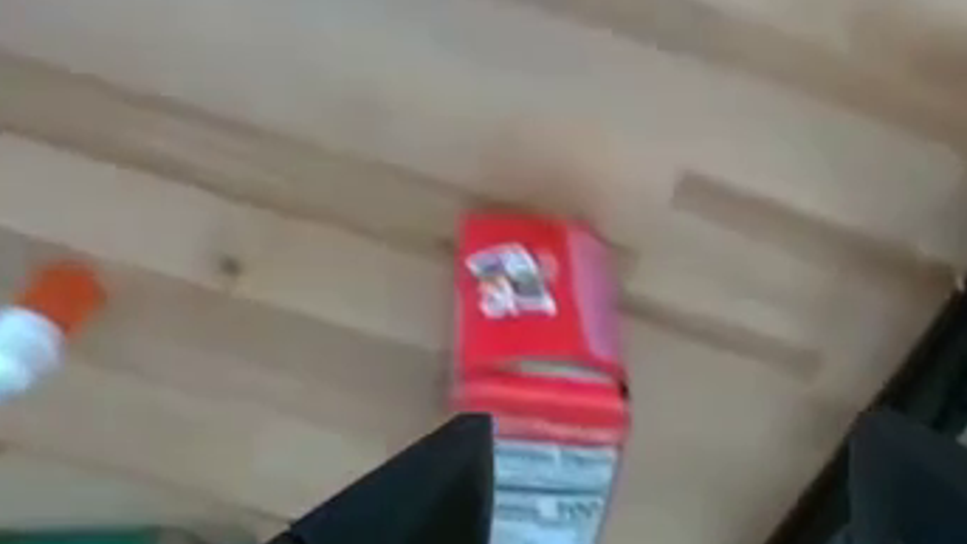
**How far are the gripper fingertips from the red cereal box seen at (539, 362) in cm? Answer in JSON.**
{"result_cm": 10.1}

